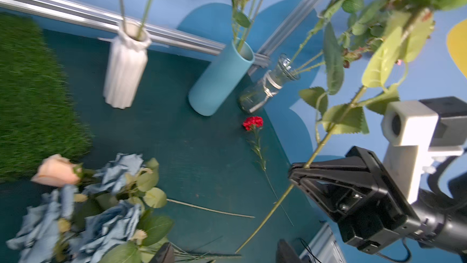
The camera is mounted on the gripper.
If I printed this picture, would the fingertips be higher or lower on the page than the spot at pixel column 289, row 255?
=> higher
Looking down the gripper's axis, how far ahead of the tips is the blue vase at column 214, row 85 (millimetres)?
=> about 417 mm
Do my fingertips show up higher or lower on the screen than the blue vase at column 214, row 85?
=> lower
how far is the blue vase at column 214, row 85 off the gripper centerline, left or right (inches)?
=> left 1.0 in
